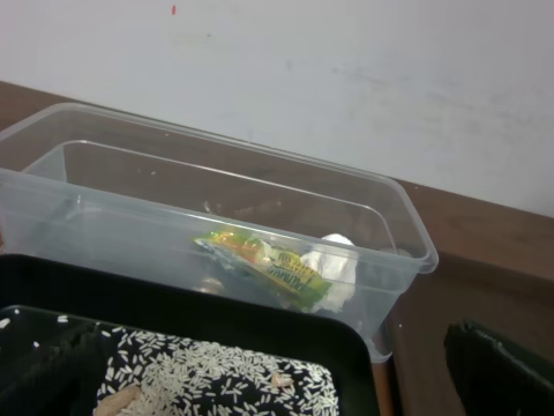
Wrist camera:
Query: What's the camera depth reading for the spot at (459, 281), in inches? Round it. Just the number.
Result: 16
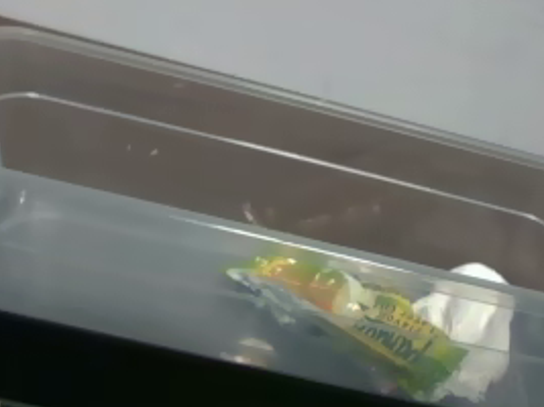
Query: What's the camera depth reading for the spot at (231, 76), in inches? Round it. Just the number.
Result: 24
